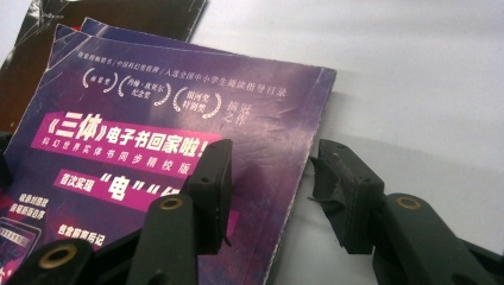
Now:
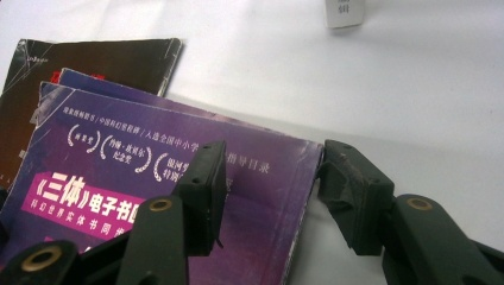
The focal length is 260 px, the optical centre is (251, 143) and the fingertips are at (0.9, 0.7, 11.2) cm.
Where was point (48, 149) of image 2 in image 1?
[60, 90]
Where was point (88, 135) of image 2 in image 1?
[105, 77]
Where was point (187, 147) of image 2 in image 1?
[207, 80]
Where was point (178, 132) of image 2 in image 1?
[198, 68]
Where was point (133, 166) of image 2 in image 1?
[152, 101]
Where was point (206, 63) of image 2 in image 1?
[230, 17]
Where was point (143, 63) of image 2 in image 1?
[166, 16]
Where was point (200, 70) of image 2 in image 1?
[223, 23]
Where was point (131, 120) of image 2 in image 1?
[150, 61]
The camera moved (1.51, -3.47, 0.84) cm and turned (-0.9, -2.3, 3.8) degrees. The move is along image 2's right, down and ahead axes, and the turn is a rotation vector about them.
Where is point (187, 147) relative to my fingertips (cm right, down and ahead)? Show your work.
Match in image 1: (207, 80)
Lens distortion: small
Corrected for the turn = (207, 80) rotated by (0.9, 2.3, -3.8) degrees = (213, 79)
Disparity in y = 79 - 147 = -68 px
Pixels from centre = 79 - 143 = -64 px
Depth = (focal length * move down - pixels from centre * move ahead) / disparity = (260 * (-3.47) - (-64) * 0.84) / (-68) = (-902.2 - (-53.76)) / (-68) = -848.44 / (-68) = 12.5 cm
Right of the camera = (x - centre x) * depth / focal length = (187 - 251) * 12.5 / 260 = -3.1 cm
Down from the camera = (y - centre y) * depth / focal length = (147 - 143) * 12.5 / 260 = 0.2 cm
Offset = (right, down, depth) - fingertips = (-3.1, 0.2, 12.5) - (0.9, 0.7, 11.2) = (-4.0, -0.5, 1.3) cm
Between the fingers? maybe
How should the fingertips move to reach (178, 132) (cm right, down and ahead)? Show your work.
Match in image 1: (198, 68)
Lens distortion: small
Corrected for the turn = (198, 68) rotated by (0.9, 2.3, -3.8) degrees = (204, 67)
Disparity in y = 67 - 132 = -65 px
Pixels from centre = 67 - 143 = -76 px
Depth = (focal length * move down - pixels from centre * move ahead) / disparity = (260 * (-3.47) - (-76) * 0.84) / (-65) = (-902.2 - (-63.84)) / (-65) = -838.36 / (-65) = 12.9 cm
Right of the camera = (x - centre x) * depth / focal length = (178 - 251) * 12.9 / 260 = -3.6 cm
Down from the camera = (y - centre y) * depth / focal length = (132 - 143) * 12.9 / 260 = -0.5 cm
Offset = (right, down, depth) - fingertips = (-3.6, -0.5, 12.9) - (0.9, 0.7, 11.2) = (-4.5, -1.2, 1.7) cm
Between the fingers? no
